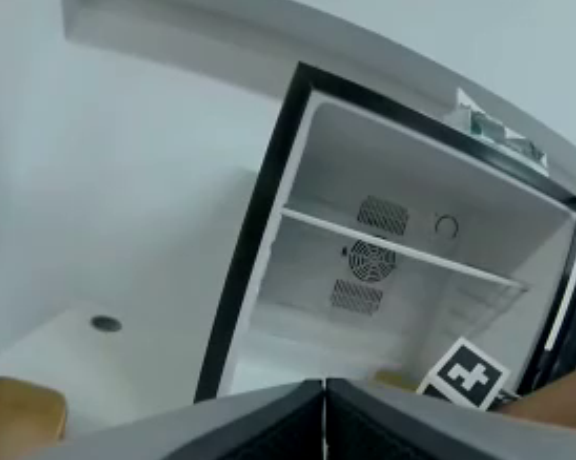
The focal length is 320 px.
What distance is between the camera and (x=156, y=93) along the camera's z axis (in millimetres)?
663

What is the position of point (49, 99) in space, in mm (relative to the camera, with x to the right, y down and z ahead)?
(-576, -304, 647)

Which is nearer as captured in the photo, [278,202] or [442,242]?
[278,202]

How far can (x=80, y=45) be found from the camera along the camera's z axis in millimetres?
638

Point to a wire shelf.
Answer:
(398,248)

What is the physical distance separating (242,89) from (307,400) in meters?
0.691

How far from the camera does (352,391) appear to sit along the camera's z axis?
96 mm

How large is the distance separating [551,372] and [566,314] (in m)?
0.076

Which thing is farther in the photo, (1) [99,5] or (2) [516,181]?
(1) [99,5]

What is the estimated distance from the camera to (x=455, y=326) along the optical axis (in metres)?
0.496

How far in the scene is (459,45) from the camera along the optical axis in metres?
0.538

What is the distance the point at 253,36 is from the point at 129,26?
0.977 feet

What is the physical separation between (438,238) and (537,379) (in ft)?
0.939

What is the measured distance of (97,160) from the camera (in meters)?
0.670

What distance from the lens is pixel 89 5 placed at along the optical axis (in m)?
0.627

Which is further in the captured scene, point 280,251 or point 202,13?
point 202,13

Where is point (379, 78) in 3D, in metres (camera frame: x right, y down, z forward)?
(0.208, -0.358, 0.680)

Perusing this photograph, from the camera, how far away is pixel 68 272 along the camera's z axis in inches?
27.25
